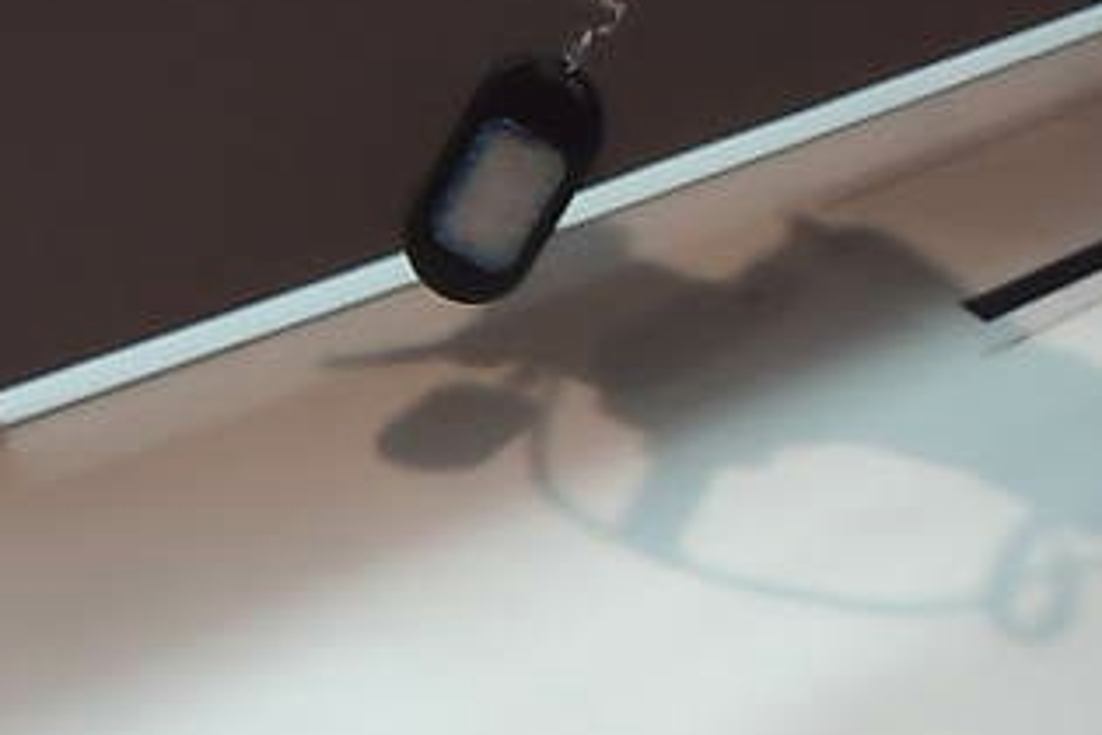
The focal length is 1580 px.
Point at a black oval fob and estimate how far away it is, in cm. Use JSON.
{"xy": [523, 145], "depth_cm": 46.1}
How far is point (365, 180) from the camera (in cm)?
53.2
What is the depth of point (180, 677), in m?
0.445
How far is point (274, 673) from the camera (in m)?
0.447
